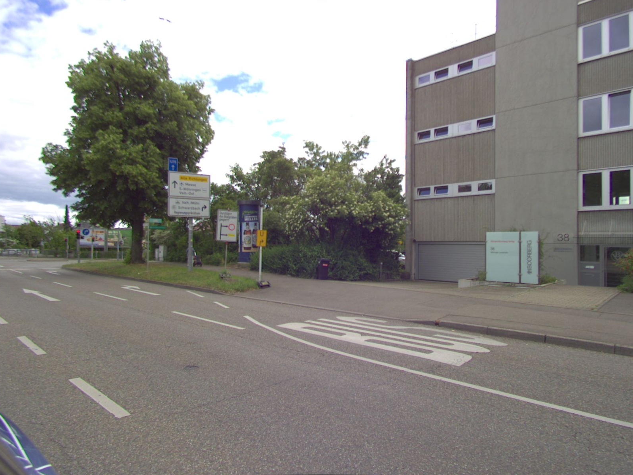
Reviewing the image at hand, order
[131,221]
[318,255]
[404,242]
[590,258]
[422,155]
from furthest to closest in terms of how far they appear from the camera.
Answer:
1. [131,221]
2. [404,242]
3. [422,155]
4. [590,258]
5. [318,255]

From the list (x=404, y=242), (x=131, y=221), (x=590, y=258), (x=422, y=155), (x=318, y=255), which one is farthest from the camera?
(x=131, y=221)

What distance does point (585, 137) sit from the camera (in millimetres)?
17237

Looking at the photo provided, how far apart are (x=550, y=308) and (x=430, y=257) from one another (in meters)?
13.8

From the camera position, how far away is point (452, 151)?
70.8 ft

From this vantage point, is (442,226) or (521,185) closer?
(521,185)

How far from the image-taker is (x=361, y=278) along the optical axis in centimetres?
1966

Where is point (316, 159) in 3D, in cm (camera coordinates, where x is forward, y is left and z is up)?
(2445, -2, 471)

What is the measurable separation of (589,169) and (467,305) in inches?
470

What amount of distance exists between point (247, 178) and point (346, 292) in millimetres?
21934

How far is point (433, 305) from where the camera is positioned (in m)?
10.1

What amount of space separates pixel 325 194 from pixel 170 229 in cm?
2479

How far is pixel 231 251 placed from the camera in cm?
2940

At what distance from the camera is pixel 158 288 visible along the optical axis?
16688 millimetres

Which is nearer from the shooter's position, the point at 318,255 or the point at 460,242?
the point at 318,255

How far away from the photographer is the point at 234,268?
25587mm

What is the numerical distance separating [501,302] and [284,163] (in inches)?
528

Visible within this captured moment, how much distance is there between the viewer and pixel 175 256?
3478 cm

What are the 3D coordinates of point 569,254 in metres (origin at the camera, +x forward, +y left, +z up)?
(17.47, -11.33, -0.73)

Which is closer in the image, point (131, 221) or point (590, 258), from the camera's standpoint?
point (590, 258)

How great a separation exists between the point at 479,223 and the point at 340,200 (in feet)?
25.4

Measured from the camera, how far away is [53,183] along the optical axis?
25899mm

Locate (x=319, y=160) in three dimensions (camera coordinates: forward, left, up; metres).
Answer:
(24.69, -0.19, 4.68)
